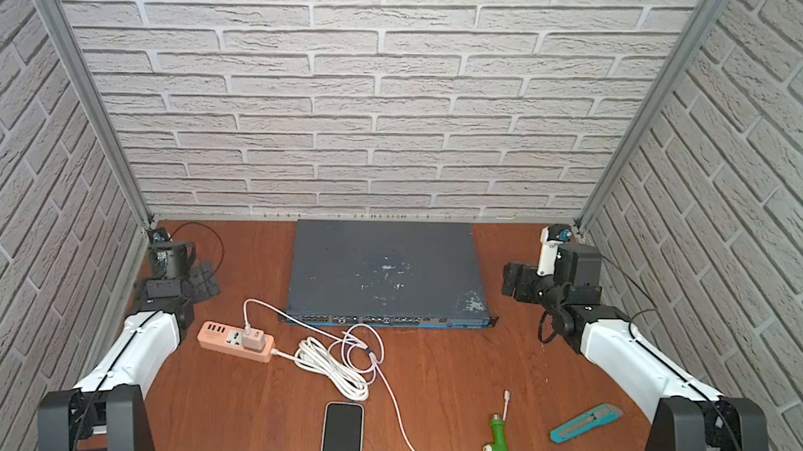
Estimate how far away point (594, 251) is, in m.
0.701
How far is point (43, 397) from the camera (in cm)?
85.9
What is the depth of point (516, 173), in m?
1.155
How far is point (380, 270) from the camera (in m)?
1.073
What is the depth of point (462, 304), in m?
1.016
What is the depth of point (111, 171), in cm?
110.5
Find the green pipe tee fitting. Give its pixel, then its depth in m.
(499, 446), 0.847 m
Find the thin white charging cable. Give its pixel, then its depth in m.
(374, 369), 0.951 m
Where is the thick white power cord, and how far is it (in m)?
(311, 353), 0.933 m
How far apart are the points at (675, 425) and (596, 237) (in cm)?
89.8
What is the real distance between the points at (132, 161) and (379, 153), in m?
0.601
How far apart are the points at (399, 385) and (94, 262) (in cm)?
72.2
